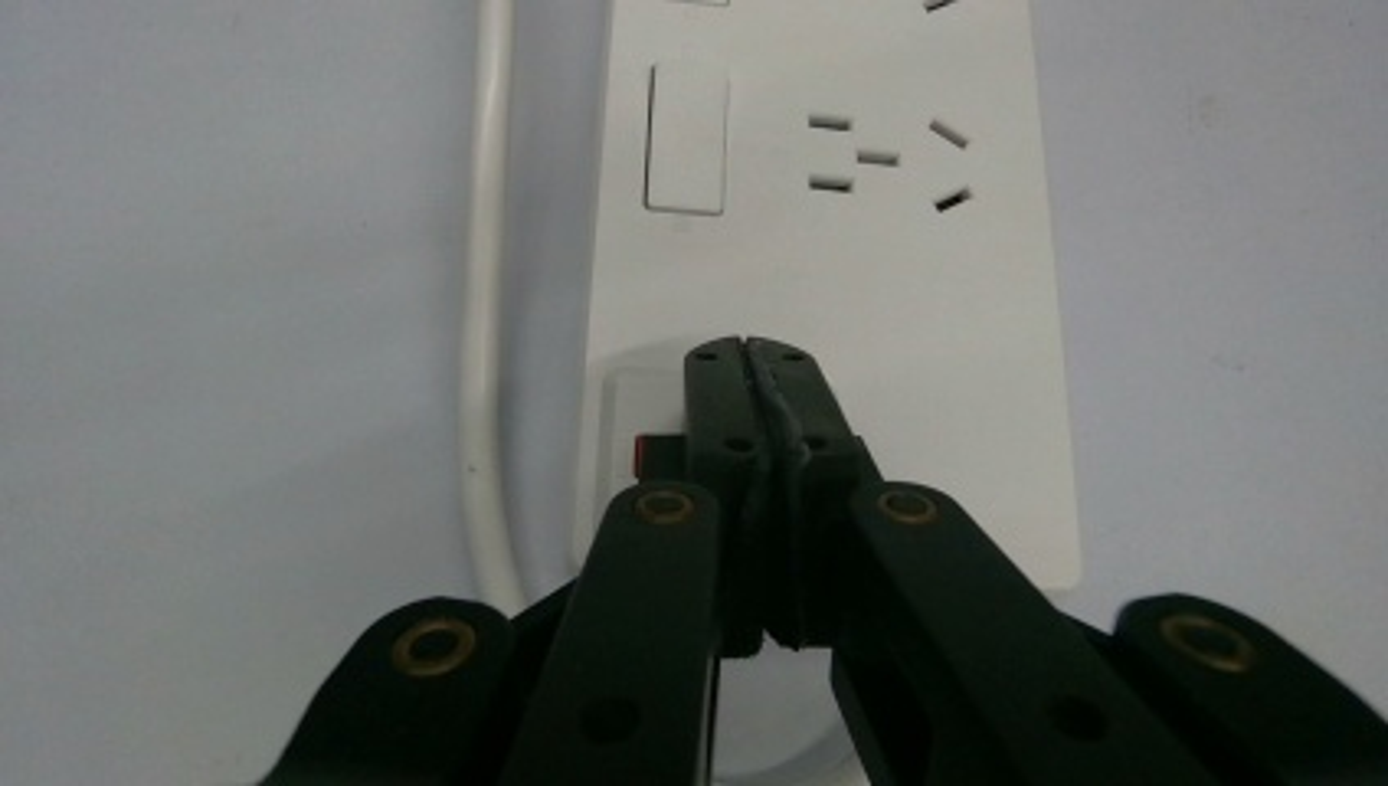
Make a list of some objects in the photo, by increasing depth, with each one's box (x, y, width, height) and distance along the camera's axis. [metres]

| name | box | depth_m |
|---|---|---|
| white power cable | [458, 0, 66, 616] | 0.125 |
| white power strip | [576, 0, 504, 590] | 0.130 |

